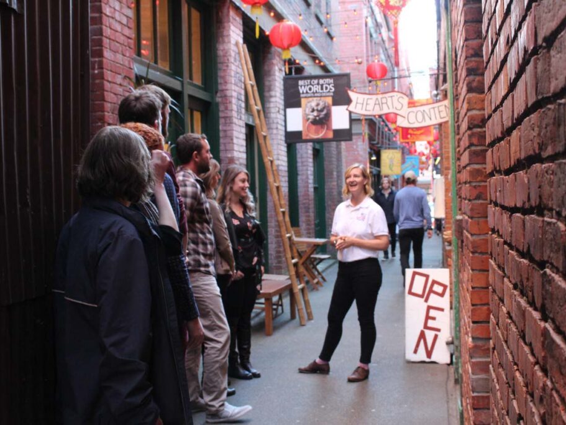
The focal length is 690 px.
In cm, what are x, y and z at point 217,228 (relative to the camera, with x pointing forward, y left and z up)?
(573, 54, -13)

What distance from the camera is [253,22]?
11.0m

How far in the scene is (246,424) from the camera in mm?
5189

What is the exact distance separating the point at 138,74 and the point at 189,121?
2.30 meters

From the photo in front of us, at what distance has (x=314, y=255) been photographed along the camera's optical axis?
1441 centimetres

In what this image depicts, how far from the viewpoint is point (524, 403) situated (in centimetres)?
168

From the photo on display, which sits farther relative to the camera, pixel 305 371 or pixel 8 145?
pixel 305 371

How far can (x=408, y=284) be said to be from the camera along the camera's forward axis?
22.8 ft

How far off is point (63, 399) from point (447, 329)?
4.77 meters

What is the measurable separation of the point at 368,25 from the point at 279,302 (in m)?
18.5

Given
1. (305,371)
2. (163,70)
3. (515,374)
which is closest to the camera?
(515,374)

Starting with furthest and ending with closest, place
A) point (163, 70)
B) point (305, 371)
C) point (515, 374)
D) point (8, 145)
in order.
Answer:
point (163, 70)
point (305, 371)
point (8, 145)
point (515, 374)

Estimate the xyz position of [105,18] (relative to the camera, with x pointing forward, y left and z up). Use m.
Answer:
(5.31, 1.36, 1.48)

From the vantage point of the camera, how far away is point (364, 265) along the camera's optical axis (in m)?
6.19

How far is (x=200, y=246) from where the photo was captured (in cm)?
505

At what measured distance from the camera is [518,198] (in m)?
1.72

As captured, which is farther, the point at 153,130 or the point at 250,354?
the point at 250,354

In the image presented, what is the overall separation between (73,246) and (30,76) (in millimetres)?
1263

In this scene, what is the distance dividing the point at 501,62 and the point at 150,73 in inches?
232

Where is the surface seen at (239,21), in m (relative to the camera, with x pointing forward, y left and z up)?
(10.12, 0.63, 2.78)

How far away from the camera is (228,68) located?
377 inches

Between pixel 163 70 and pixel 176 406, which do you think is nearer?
pixel 176 406

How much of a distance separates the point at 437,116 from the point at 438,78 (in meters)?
5.68
